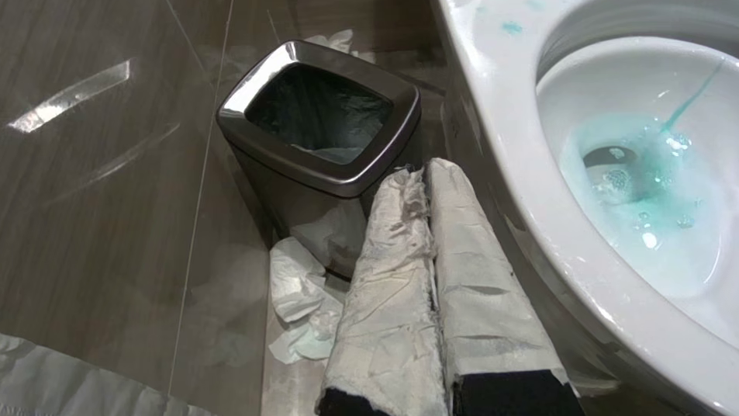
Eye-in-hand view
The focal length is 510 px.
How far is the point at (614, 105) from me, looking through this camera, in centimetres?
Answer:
The camera is 59.6 centimetres from the point at (614, 105).
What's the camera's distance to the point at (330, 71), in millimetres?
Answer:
I'd estimate 660 millimetres.
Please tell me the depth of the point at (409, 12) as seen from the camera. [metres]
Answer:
Roughly 1.050 metres from the viewpoint.
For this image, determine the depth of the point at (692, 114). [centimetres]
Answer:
Depth: 56.5 centimetres.
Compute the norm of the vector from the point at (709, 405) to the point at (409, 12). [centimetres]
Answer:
Around 92.3 centimetres.
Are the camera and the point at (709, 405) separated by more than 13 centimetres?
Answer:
yes
